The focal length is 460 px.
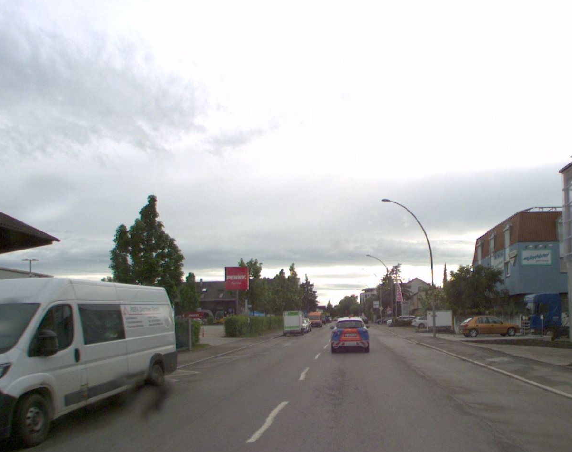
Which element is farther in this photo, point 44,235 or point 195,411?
point 44,235

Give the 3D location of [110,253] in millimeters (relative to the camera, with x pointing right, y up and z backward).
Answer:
(-9912, -1730, -28506)

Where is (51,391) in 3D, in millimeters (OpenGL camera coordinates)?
(-3361, -2391, -6892)

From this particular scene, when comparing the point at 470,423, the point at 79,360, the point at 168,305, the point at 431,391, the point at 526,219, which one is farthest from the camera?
the point at 526,219

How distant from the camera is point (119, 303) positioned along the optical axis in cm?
936

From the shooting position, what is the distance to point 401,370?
12.2 m

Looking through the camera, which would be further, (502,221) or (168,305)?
(502,221)

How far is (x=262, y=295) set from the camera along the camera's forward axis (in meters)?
49.0

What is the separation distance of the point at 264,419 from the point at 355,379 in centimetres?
448

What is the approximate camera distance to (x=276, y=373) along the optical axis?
42.5 feet

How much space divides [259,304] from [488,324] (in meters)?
30.9

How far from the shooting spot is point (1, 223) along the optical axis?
19428mm

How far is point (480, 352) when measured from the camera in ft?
55.2

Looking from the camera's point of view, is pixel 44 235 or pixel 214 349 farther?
pixel 214 349

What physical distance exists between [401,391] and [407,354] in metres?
8.99

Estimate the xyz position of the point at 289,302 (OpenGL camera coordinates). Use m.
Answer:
(0.69, -10.88, -66.77)

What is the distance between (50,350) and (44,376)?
14.3 inches

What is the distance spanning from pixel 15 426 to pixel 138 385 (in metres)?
3.61

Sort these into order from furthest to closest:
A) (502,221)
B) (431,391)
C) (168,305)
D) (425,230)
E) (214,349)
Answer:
(502,221)
(425,230)
(214,349)
(168,305)
(431,391)

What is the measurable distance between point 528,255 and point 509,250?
2902 millimetres

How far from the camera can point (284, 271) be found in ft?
226

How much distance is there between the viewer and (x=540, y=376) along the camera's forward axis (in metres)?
10.0

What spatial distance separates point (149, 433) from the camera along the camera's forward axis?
6506 mm
